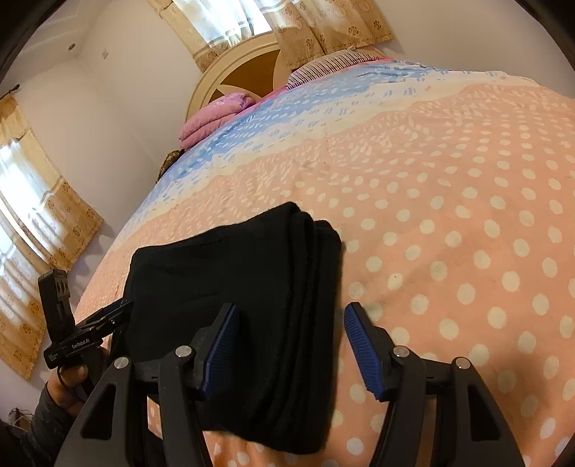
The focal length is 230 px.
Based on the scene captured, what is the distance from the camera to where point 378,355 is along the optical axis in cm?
6.6

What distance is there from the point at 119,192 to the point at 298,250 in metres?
2.26

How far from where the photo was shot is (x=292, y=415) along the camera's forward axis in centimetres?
8.0

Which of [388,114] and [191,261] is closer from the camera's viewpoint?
[191,261]

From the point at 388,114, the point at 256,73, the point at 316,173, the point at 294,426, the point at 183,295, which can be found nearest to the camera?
the point at 294,426

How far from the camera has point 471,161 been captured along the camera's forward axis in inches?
4.37

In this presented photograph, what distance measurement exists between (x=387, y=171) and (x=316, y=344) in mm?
137

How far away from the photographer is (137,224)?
2.336 ft

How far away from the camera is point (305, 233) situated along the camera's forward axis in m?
0.14

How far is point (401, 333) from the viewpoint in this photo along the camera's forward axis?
80 millimetres

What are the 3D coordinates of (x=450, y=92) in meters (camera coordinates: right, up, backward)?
(0.255, 0.230, -0.232)

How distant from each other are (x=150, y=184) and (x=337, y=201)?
2.46 metres

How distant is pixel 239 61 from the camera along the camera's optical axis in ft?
4.53

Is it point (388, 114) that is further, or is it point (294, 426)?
point (388, 114)

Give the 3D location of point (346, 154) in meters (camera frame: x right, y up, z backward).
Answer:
(0.064, 0.088, -0.233)

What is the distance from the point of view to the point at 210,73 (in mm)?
1457

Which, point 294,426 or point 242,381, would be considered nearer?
point 294,426

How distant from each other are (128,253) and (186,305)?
1.721 feet

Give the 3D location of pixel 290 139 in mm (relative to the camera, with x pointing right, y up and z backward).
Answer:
(6, 183, -409)

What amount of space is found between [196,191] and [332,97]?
44.3cm

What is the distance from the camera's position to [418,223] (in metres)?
0.11

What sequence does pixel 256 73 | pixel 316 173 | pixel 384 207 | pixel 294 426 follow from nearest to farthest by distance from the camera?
1. pixel 294 426
2. pixel 384 207
3. pixel 316 173
4. pixel 256 73

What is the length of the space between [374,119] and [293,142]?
15.1 centimetres
